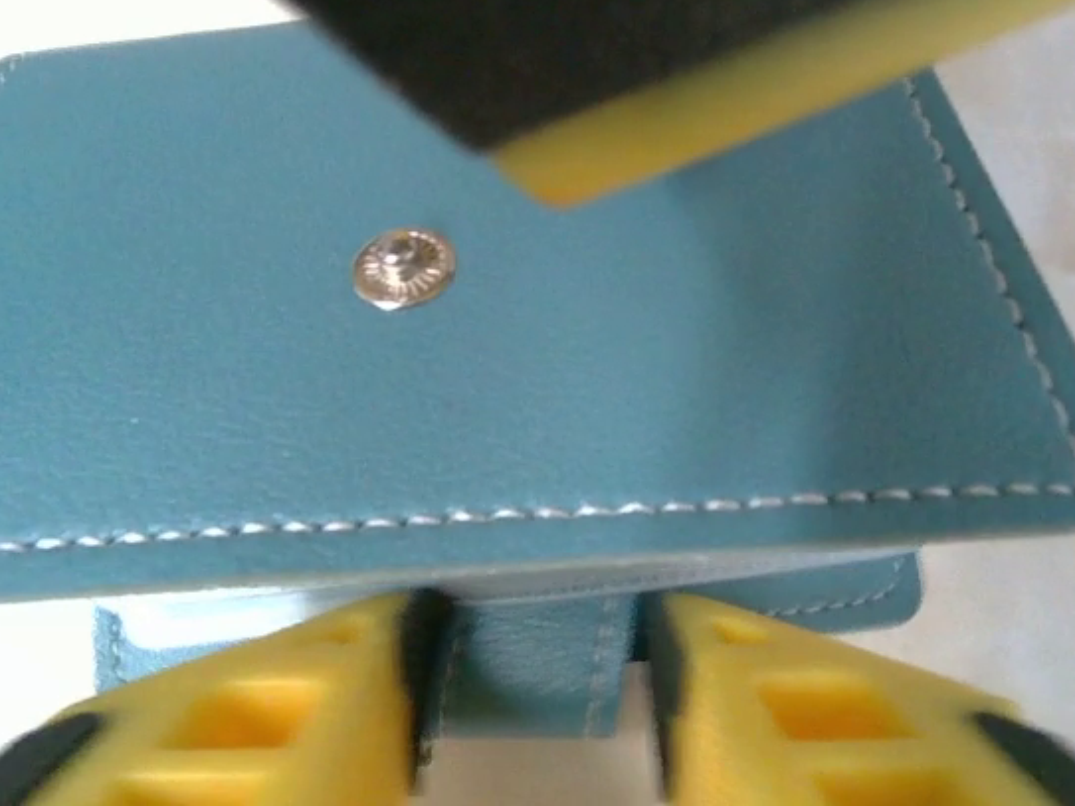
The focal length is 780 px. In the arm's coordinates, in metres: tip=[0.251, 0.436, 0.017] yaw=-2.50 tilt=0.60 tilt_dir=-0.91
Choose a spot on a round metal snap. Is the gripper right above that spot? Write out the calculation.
Round metal snap: pixel (404, 266)
Going straight down, the gripper lands at: (540, 633)
Error right in the picture ≈ -0.011 m
Error up in the picture ≈ 0.037 m
Picture right, in the arm's axes = (cos(yaw), sin(yaw)) = (cos(-2.50), sin(-2.50)) = (-0.801, -0.598)
Picture up, in the arm's axes = (-sin(yaw), cos(yaw)) = (0.598, -0.801)
Move = error right · picture right + error up · picture up = -0.011 · (-0.801, -0.598) + 0.037 · (0.598, -0.801) = (0.031, -0.023) m
Goal = tip + move = (0.251, 0.436) + (0.031, -0.023) = (0.282, 0.413) m
Distance to move = √(0.031² + (-0.023)²) = 0.039 m
Lined up (within 0.02 m)? 0.039 ≥ 0.02, so no
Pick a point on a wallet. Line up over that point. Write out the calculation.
Wallet: pixel (782, 365)
Going straight down, the gripper lands at: (540, 633)
Error right in the picture ≈ 0.020 m
Error up in the picture ≈ 0.028 m
Picture right, in the arm's axes = (cos(yaw), sin(yaw)) = (cos(-2.50), sin(-2.50)) = (-0.801, -0.598)
Picture up, in the arm's axes = (-sin(yaw), cos(yaw)) = (0.598, -0.801)
Move = error right · picture right + error up · picture up = 0.020 · (-0.801, -0.598) + 0.028 · (0.598, -0.801) = (0.001, -0.034) m
Goal = tip + move = (0.251, 0.436) + (0.001, -0.034) = (0.252, 0.402) m
Distance to move = √(0.001² + (-0.034)²) = 0.034 m
Lined up before the move (within 0.02 m)? 0.034 ≥ 0.02, so no
